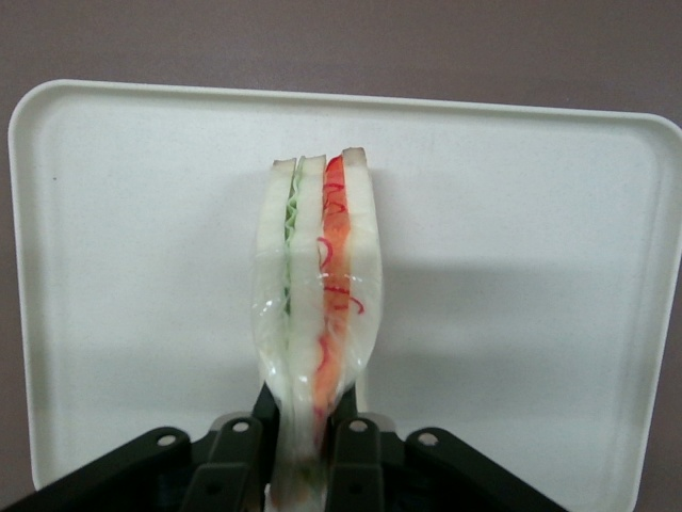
the depth at the sandwich near (318, 289), in mm? Just the number.
140

How much distance separates the camera from the tray near (533, 268), in mm? Just the number.
248

I'd like the distance from the camera to the point at (276, 365). I need it in mm. Just the number.
130

Range to the point at (128, 184), in mm? Just the number.
239

In three-dimensional space, how far apart are the point at (528, 326) and the tray near (533, 268), in mm? Just the number.
37

What's the distance to the point at (334, 228) from the camera position, in mm? Just the number.
152

Which is the more distant of the point at (38, 397) and the point at (285, 232)?
point at (38, 397)

How much distance separates the camera from the point at (528, 326), in mm? Just the number.
254

